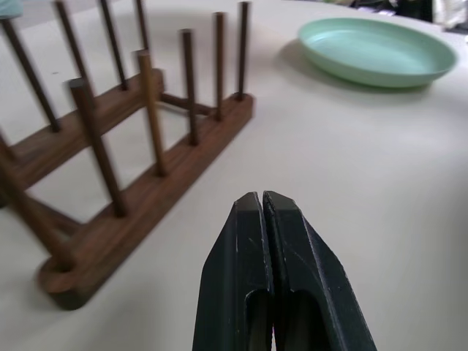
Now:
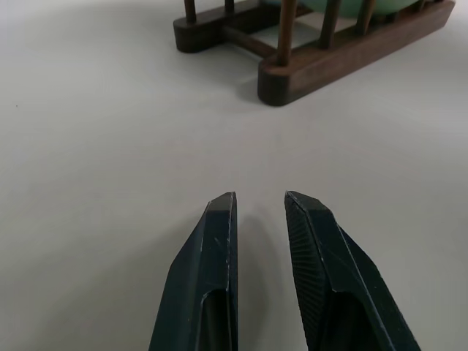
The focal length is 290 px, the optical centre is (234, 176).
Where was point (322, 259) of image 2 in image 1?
on the gripper
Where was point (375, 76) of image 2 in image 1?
[193, 204]
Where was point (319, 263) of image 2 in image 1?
on the gripper
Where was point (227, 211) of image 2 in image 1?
on the gripper
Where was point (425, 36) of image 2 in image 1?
[239, 131]
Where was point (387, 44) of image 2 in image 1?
[197, 166]
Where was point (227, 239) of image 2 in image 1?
on the gripper
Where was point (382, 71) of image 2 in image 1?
[200, 193]
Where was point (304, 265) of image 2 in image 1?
on the gripper
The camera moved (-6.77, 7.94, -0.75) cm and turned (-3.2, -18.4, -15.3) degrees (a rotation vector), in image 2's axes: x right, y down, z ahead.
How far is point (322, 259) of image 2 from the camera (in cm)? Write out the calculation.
In image 1: it moves with the camera, so can't triangulate
Depth by eye ~ 6.4 cm
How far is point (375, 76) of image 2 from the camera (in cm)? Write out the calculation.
In image 1: (193, 204)
Lens distortion: small
Without the rotation = (193, 204) rotated by (3.2, 18.4, 15.3) degrees = (282, 189)
Shift in y = 189 - 76 = 113 px
Pixels from centre = 189 - 176 = 13 px
Depth = (focal length * move down - pixels from centre * move ahead) / shift = (290 * 7.94 - 13 * (-0.75)) / 113 = (2302.6 - (-9.75)) / 113 = 2312.35 / 113 = 20.5 cm
